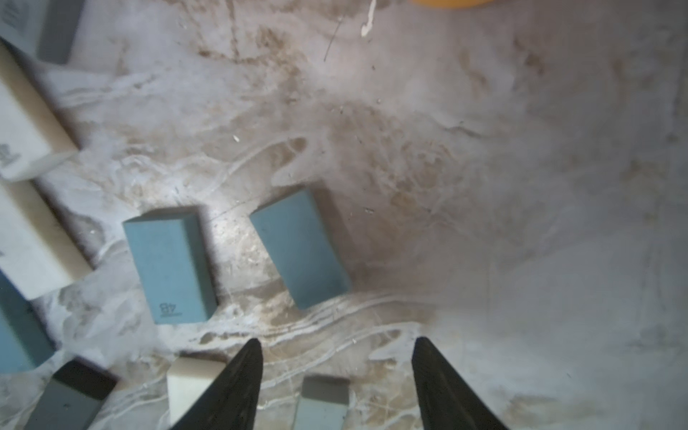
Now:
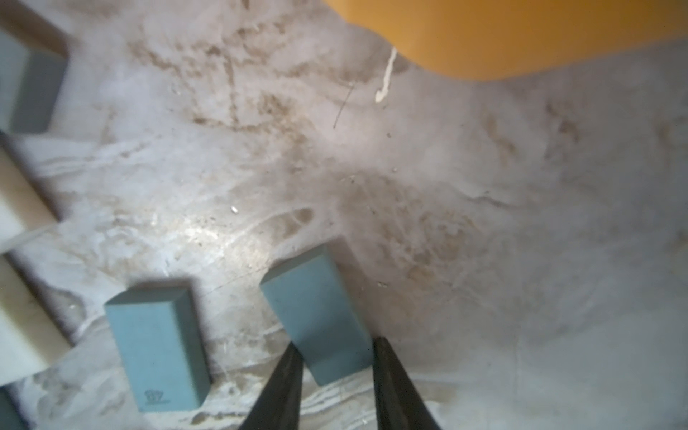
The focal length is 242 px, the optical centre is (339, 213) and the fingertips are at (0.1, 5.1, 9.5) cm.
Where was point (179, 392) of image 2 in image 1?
[189, 305]
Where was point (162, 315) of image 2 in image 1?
[174, 232]
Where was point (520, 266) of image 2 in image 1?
[491, 193]
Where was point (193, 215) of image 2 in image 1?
[199, 144]
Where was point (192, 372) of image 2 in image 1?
[200, 287]
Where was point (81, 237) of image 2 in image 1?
[100, 165]
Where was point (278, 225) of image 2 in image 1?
[275, 153]
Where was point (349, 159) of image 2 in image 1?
[338, 91]
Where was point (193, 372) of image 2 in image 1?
[201, 287]
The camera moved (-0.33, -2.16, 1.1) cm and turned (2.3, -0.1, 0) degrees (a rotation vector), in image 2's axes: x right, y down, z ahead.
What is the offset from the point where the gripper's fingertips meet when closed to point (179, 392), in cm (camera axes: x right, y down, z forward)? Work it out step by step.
In image 1: (189, 305)
Lens distortion: small
Without the rotation = (189, 305) rotated by (-2.3, 0.1, 0) degrees = (187, 316)
Disparity in y = 316 - 392 = -76 px
Pixels from centre = 316 - 213 = 103 px
Depth = (focal length · move down - pixels from centre · move ahead) / disparity = (242 · (-2.16) - 103 · 1.1) / (-76) = (-522.72 - 113.3) / (-76) = -636.02 / (-76) = 8.4 cm
Right of the camera ≈ -5.5 cm
Down from the camera ≈ 5.8 cm
From the fingertips = (right, down, depth) - fingertips = (-5.5, 5.8, 8.4) - (0.1, 5.1, 9.5) = (-5.6, 0.7, -1.1) cm
Is that point where the fingertips would close? no
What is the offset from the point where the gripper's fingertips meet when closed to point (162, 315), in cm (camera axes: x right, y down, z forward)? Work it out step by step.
In image 1: (174, 232)
Lens distortion: small
Without the rotation = (174, 232) rotated by (-2.3, 0.1, 0) degrees = (174, 242)
Disparity in y = 242 - 315 = -73 px
Pixels from centre = 242 - 213 = 29 px
Depth = (focal length · move down - pixels from centre · move ahead) / disparity = (242 · (-2.16) - 29 · 1.1) / (-73) = (-522.72 - 31.9) / (-73) = -554.62 / (-73) = 7.6 cm
Right of the camera ≈ -5.6 cm
Down from the camera ≈ 3.0 cm
From the fingertips = (right, down, depth) - fingertips = (-5.6, 3.0, 7.6) - (0.1, 5.1, 9.5) = (-5.7, -2.1, -1.9) cm
Is that point where the fingertips would close? no
